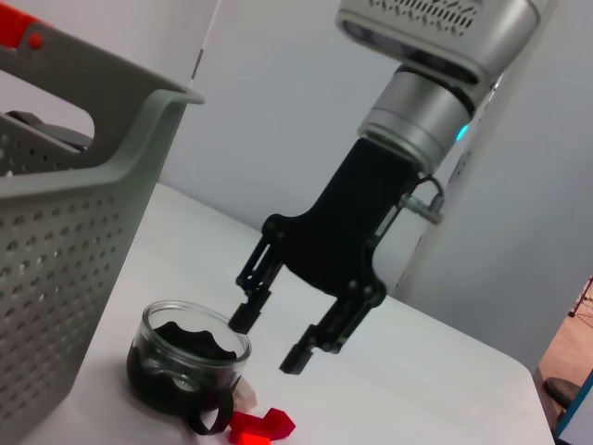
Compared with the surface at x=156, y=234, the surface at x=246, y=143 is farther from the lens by 17.8 centimetres.
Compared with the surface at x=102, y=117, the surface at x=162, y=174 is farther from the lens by 52.9 centimetres.
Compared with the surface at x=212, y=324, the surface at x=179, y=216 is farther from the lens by 32.6 centimetres.
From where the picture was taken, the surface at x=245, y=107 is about 81.9 centimetres away.
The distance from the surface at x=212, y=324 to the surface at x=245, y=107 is 46.4 centimetres.
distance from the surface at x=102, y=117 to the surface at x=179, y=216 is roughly 42.1 centimetres
